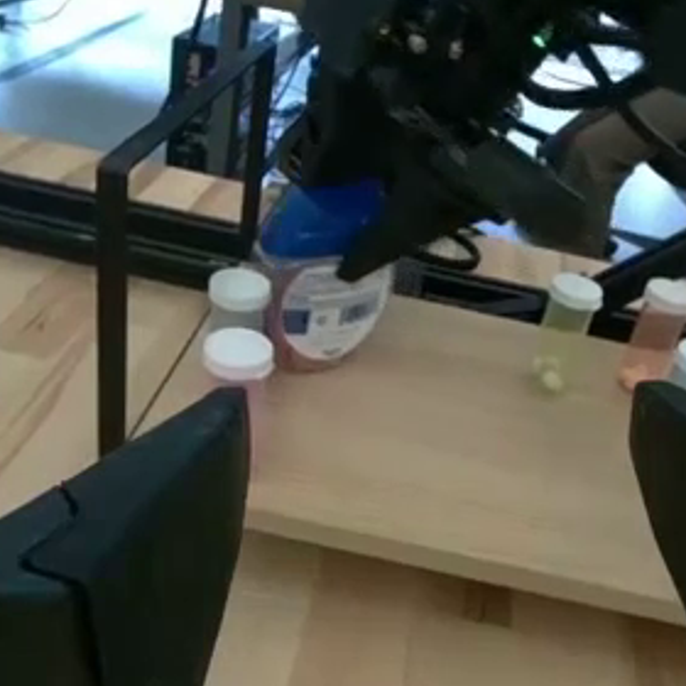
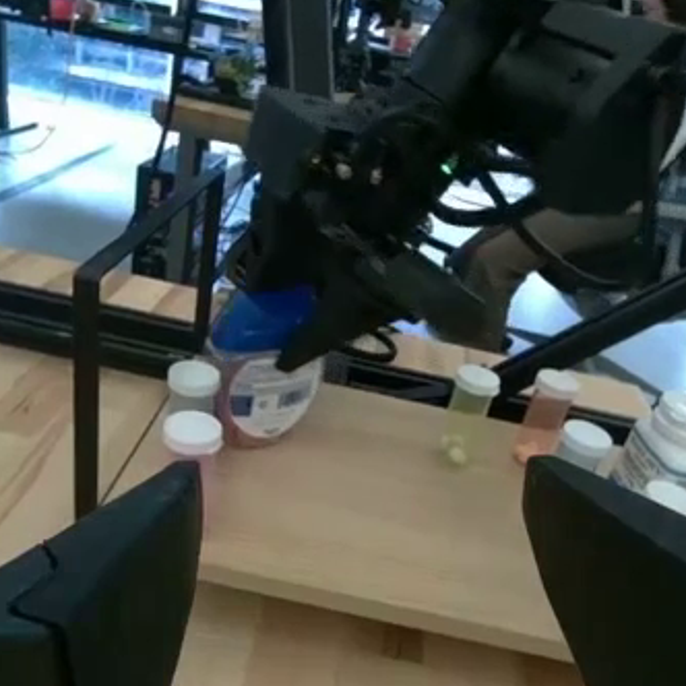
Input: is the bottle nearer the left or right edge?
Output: right
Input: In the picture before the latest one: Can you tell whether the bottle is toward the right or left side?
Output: right
